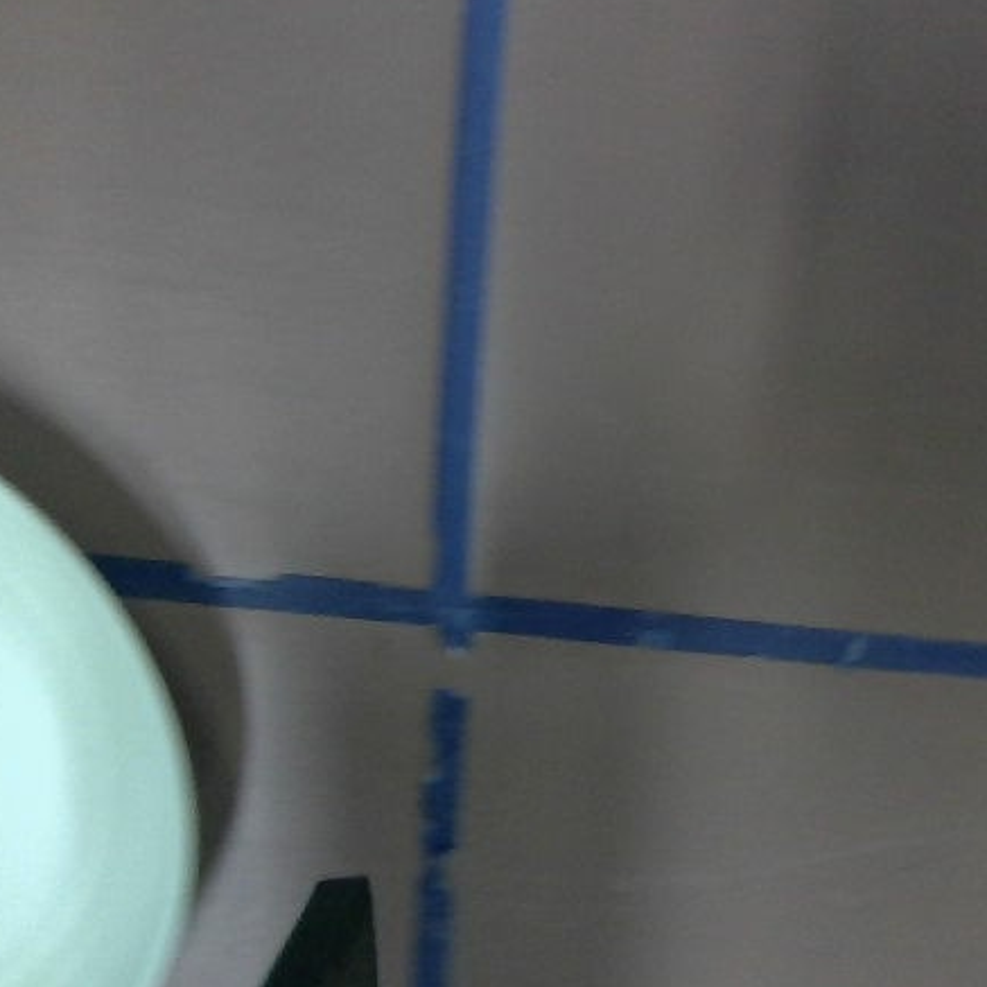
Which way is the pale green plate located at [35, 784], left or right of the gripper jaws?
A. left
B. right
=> A.
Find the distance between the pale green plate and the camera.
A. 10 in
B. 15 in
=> A.
